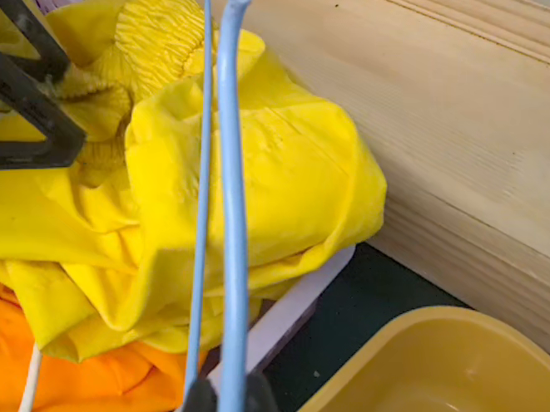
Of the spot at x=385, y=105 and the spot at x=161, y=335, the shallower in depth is the spot at x=161, y=335.
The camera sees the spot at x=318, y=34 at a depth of 48 centimeters.
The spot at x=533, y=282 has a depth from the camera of 33 centimeters.
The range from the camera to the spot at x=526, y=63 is 47 centimeters.
